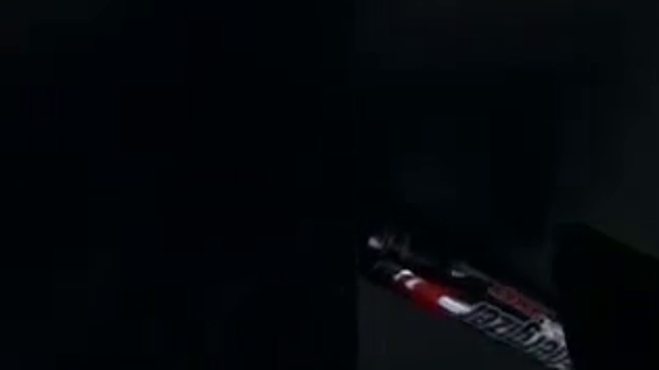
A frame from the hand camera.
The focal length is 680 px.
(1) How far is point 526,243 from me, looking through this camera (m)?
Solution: About 0.112 meters
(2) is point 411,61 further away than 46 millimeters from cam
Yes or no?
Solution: Yes
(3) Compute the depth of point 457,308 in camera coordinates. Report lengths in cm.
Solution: About 11.4 centimeters
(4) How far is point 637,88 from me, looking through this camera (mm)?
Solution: About 104 millimeters
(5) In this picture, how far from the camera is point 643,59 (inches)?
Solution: About 4.0 inches
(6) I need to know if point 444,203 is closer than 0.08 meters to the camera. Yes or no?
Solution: No
